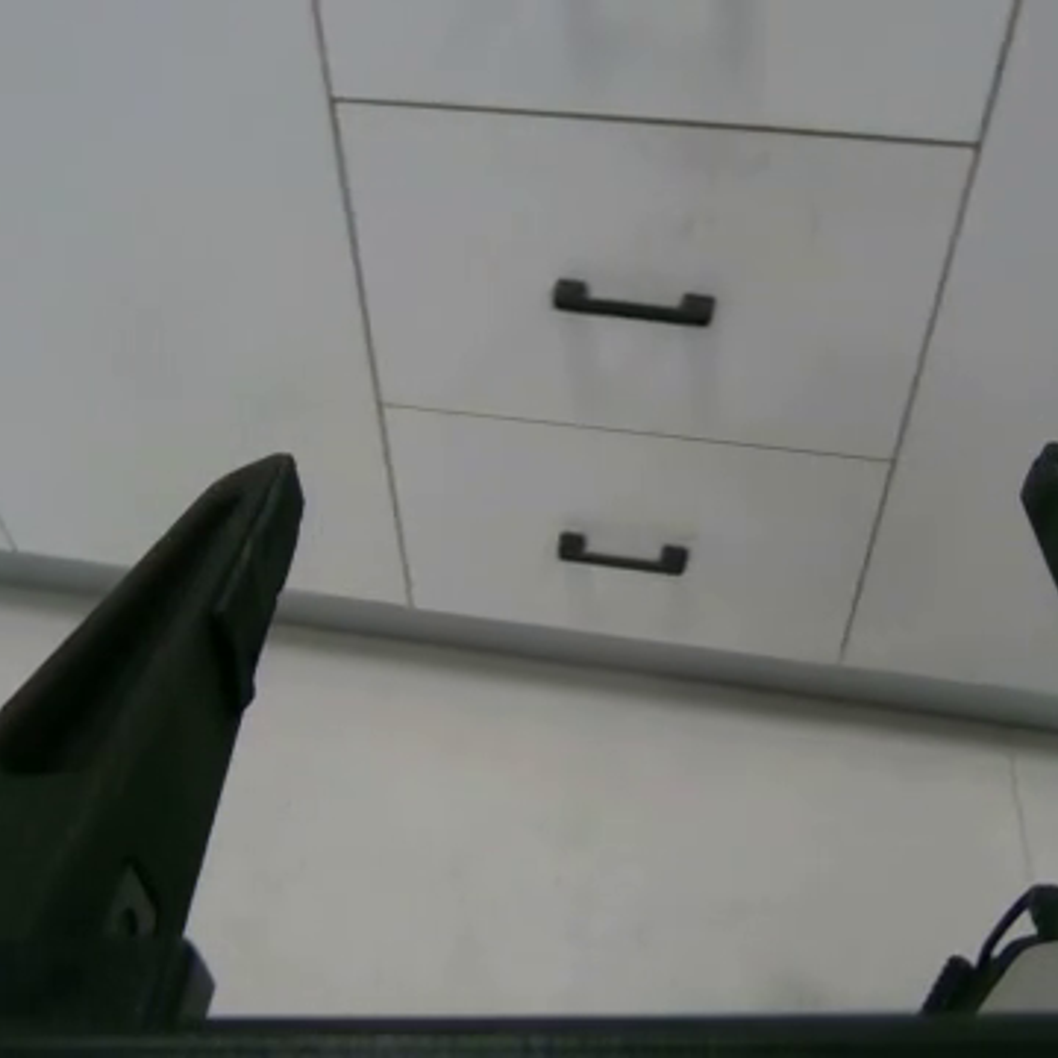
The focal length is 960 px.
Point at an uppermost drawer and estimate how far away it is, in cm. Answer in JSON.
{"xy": [877, 69], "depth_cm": 51.4}
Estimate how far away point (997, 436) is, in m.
0.644
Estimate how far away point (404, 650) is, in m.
0.941
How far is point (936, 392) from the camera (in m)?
0.631
